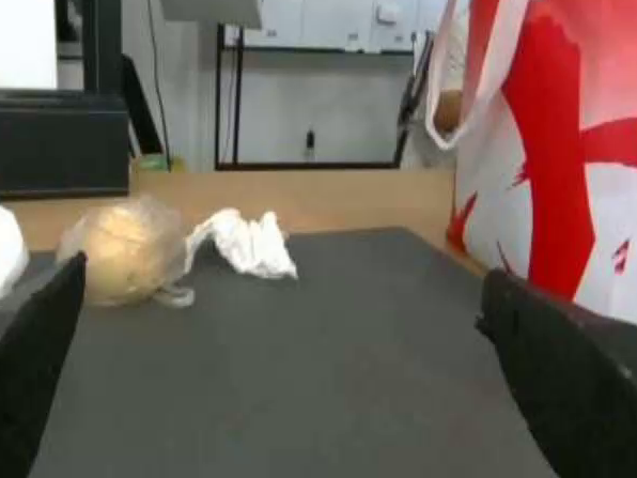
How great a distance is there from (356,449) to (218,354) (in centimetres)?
12.6

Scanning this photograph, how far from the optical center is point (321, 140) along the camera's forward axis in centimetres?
361.5

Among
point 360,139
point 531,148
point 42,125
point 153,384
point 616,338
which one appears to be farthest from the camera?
point 360,139

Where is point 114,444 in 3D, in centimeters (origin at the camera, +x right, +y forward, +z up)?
(-12.7, 30.5, -9.6)

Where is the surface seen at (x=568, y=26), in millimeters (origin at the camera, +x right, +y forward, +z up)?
(199, 463, 128)

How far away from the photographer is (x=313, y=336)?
453 millimetres

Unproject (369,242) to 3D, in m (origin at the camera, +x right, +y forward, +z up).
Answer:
(0.061, 0.668, -0.004)

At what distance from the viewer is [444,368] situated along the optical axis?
0.440 metres

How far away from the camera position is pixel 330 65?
3.518 meters

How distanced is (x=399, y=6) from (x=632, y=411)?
3601 mm

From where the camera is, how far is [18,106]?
2.014 feet

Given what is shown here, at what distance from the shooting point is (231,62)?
309.3 centimetres

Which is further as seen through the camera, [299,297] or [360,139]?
[360,139]

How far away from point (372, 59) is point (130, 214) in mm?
3317

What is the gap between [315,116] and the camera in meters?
3.554

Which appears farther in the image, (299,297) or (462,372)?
(299,297)

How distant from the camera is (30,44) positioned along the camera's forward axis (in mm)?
710

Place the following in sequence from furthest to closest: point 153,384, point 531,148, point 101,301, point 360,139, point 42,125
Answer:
1. point 360,139
2. point 42,125
3. point 531,148
4. point 101,301
5. point 153,384

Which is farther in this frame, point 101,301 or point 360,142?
point 360,142

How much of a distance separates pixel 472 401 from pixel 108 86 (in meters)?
0.746

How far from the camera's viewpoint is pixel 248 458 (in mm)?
317

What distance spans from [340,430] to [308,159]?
10.676 ft

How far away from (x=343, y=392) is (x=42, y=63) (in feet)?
1.985
